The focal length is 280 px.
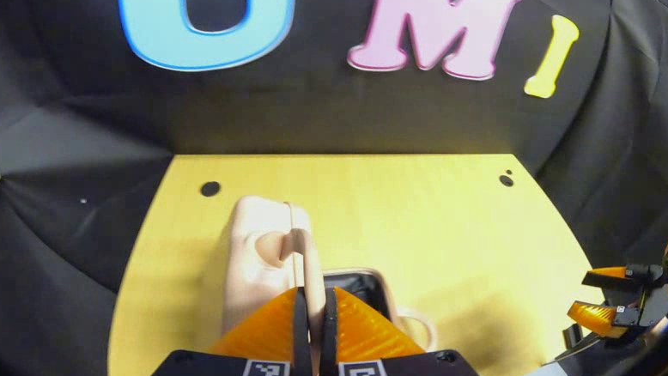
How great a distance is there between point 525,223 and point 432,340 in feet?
1.401

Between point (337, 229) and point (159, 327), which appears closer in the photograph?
point (159, 327)

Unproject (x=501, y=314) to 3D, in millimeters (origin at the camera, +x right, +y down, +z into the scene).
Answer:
(313, 276, 395)

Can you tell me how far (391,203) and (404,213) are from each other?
3.7cm

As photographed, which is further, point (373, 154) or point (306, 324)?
point (373, 154)

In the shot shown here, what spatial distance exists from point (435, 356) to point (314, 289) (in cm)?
7.5

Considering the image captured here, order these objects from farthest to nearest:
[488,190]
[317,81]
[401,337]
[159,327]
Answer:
[488,190] > [317,81] > [159,327] > [401,337]

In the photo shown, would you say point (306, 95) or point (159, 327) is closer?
point (159, 327)

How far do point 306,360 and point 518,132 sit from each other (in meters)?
0.778

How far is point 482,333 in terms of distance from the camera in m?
0.369

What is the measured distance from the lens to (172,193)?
50.3 cm

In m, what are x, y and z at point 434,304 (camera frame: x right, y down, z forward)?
(0.172, 0.229, 0.416)

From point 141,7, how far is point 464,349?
770 millimetres

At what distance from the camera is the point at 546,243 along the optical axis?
20.71 inches

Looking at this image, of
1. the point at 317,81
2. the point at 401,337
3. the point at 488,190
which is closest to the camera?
the point at 401,337

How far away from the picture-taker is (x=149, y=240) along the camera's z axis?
0.418m

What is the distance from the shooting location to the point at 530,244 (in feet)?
1.713

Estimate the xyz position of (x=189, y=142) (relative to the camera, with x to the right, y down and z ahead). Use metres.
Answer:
(-0.310, -0.107, 0.533)

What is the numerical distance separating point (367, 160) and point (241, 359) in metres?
0.615

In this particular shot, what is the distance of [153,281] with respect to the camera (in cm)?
36.6

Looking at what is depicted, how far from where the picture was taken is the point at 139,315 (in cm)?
31.4

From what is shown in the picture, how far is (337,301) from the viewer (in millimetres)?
134

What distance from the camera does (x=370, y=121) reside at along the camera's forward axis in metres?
0.556
